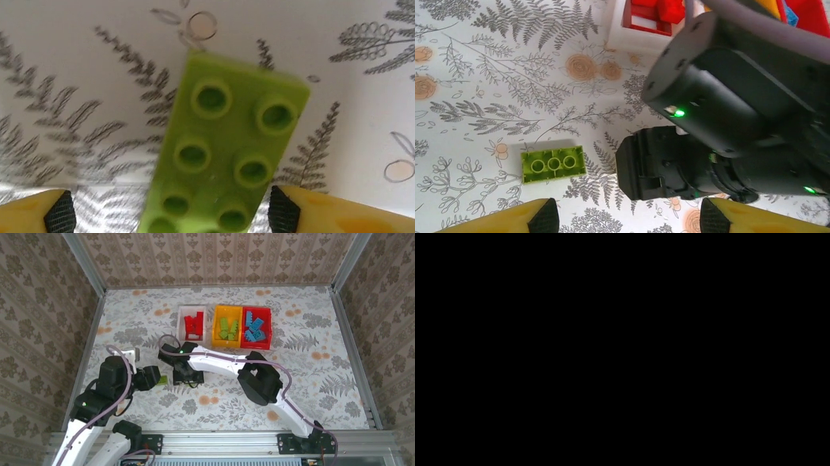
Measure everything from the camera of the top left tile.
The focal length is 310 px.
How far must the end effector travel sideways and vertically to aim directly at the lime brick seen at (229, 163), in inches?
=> 0.6 in to the right and 0.7 in up should do it.
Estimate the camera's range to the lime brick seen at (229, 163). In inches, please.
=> I'd estimate 3.3 in.
